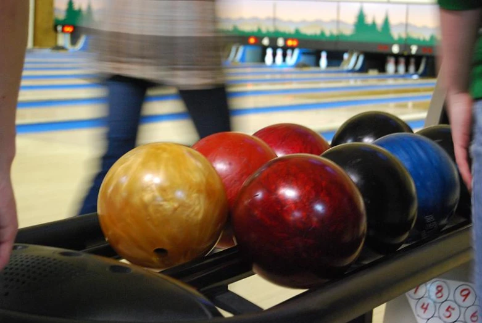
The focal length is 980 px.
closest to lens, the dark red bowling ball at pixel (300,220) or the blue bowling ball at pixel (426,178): The dark red bowling ball.
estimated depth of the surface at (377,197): 1.79 m.
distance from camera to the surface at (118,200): 1.71 m.
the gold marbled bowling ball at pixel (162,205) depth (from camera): 1.69 m.
